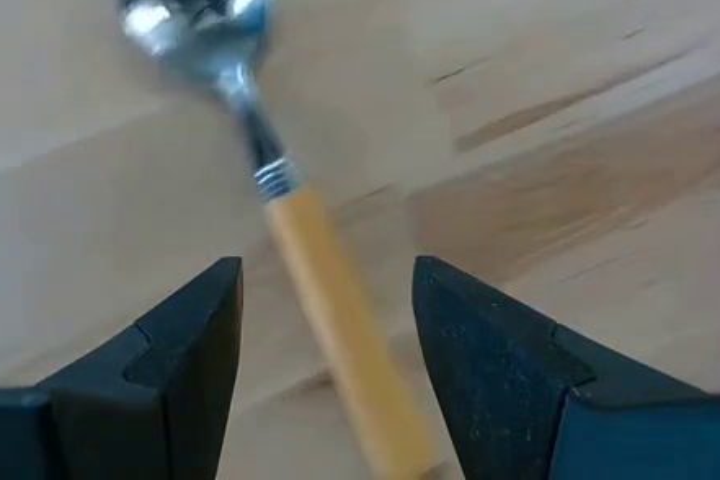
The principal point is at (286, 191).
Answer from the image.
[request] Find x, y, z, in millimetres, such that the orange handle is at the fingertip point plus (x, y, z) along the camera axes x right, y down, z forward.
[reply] (19, 46, 39)
